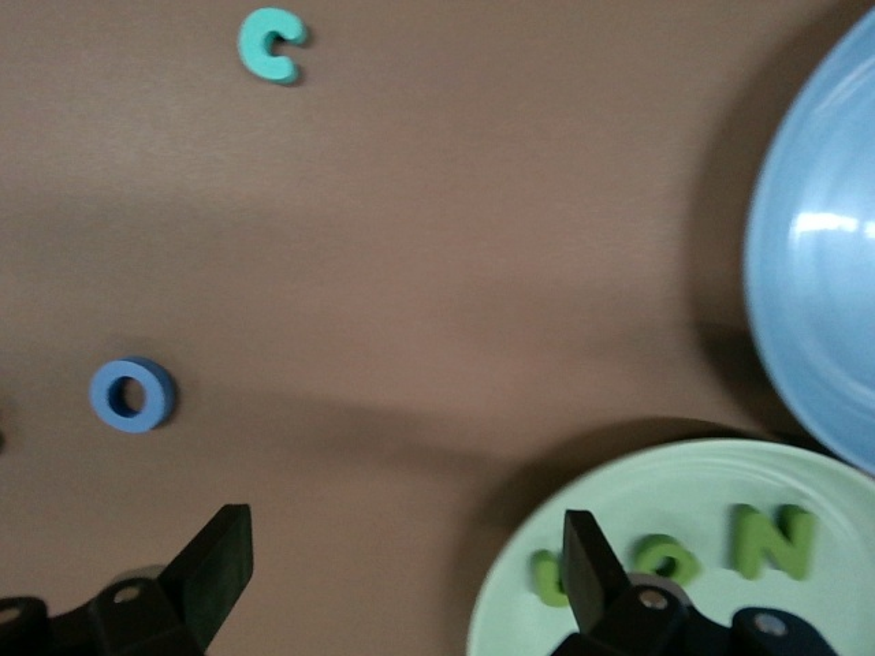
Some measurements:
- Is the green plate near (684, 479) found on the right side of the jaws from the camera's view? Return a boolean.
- True
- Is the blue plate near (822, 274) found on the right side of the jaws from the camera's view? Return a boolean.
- True
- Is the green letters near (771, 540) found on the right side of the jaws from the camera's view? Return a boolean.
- True
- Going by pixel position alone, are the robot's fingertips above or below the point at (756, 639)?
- Above
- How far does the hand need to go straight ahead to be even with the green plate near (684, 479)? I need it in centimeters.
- Approximately 5.5cm
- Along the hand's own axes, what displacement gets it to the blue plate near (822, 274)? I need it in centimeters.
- Right by 15.8cm, up by 8.2cm, forward by 4.8cm
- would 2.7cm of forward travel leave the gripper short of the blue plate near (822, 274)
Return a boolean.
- True
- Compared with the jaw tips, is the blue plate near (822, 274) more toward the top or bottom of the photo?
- Top
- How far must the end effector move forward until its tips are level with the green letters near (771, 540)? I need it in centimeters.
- Approximately 5.3cm
